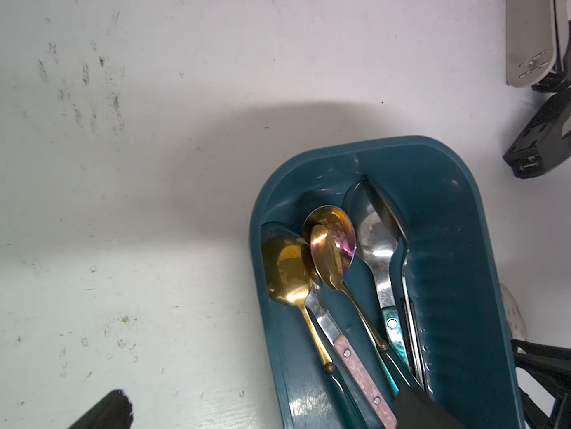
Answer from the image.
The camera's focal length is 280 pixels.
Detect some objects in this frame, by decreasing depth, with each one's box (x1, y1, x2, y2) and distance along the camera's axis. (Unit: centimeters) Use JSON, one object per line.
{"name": "silver spoon", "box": [344, 179, 426, 384], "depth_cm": 22.0}
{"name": "gold spoon", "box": [304, 206, 420, 393], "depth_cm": 20.2}

